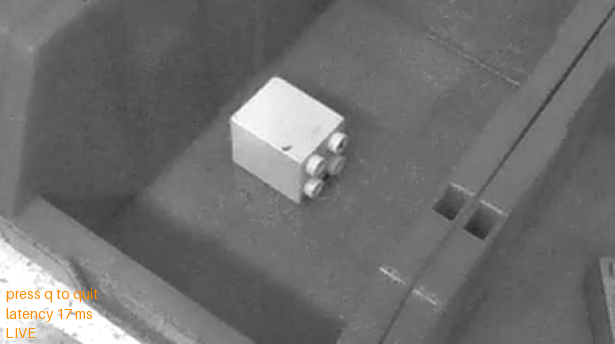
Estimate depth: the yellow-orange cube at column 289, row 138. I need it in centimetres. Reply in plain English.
It's 33.1cm away.
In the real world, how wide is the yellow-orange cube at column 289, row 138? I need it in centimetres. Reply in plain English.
5.1cm or so.
